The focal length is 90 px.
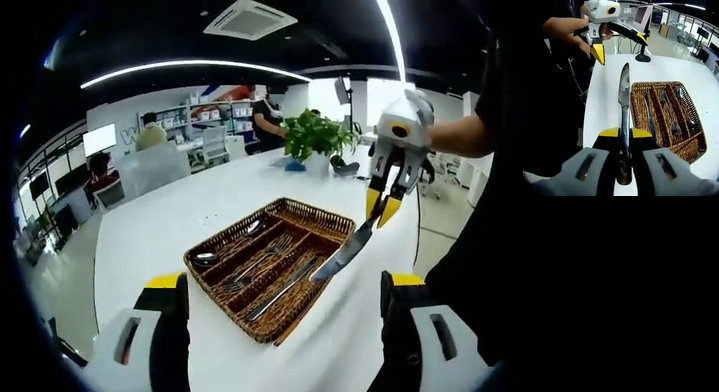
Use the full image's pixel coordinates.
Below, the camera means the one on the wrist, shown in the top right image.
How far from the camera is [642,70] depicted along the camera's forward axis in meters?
0.451

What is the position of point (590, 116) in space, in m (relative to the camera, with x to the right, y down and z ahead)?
(-0.108, 0.067, 0.296)

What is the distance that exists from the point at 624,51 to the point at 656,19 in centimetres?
465.3

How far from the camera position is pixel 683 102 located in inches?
12.80

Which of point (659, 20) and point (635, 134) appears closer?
point (635, 134)

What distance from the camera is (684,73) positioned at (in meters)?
0.458

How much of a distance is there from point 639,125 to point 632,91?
120 millimetres

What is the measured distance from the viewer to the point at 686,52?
2.758 m

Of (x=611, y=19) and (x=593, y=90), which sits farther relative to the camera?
(x=593, y=90)

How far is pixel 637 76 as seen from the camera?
420mm

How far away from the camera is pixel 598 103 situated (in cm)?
32.6

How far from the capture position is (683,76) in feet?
1.446

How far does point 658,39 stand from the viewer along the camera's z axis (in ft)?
10.498

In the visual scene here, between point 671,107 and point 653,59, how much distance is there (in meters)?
0.380

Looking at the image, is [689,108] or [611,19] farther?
[689,108]

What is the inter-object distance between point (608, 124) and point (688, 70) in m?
0.654

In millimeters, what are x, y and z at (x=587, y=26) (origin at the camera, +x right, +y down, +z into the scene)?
(-89, -180, 153)
